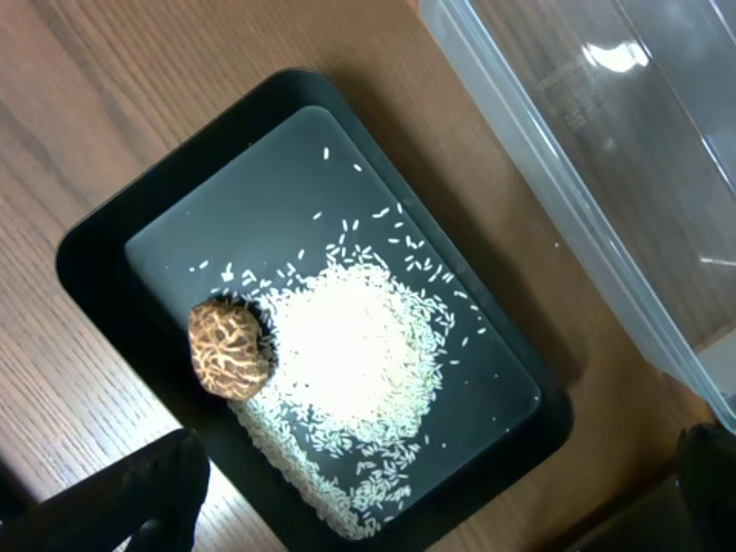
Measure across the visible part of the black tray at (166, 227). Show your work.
Real size ≈ 28.5 cm
Edge pixels: (173, 153), (456, 523)
Apparent size = √((456 - 173)² + (523 - 153)²) = 466 px
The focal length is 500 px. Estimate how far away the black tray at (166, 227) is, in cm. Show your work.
Depth = focal length · real size / apparent size = 500 · 28.5 / 466 = 30.6 cm
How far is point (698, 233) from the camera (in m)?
0.336
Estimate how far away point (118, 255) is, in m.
0.311
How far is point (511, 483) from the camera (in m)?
0.314
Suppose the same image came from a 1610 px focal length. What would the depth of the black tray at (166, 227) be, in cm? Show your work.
Depth = focal length · real size / apparent size = 1610 · 28.5 / 466 = 98.5 cm
